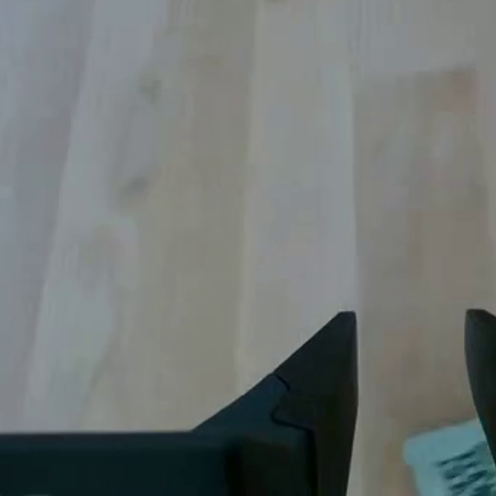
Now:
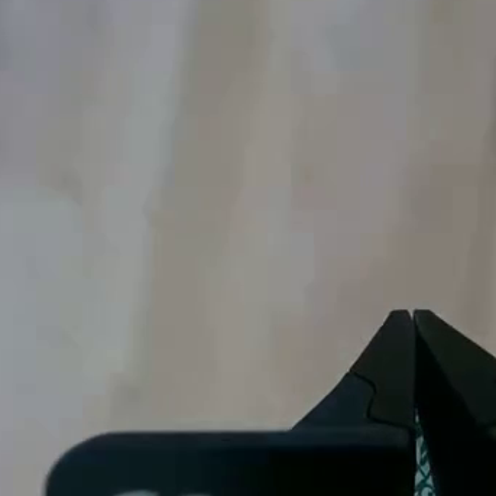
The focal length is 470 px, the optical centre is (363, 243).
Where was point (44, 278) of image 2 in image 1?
out of view
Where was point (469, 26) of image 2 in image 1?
out of view
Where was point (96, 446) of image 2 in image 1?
on the gripper
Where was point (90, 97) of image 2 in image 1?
out of view
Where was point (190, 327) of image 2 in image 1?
out of view
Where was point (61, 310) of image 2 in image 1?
out of view
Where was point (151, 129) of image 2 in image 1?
out of view
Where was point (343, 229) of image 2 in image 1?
out of view
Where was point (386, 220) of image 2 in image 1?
out of view
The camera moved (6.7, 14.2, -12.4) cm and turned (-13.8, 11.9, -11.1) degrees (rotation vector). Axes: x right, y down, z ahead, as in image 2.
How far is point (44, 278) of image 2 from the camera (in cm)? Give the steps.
Match in image 1: out of view, so can't triangulate
Depth ≈ 27.7 cm
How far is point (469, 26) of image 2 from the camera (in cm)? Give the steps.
Match in image 1: out of view, so can't triangulate
Depth ≈ 28.6 cm
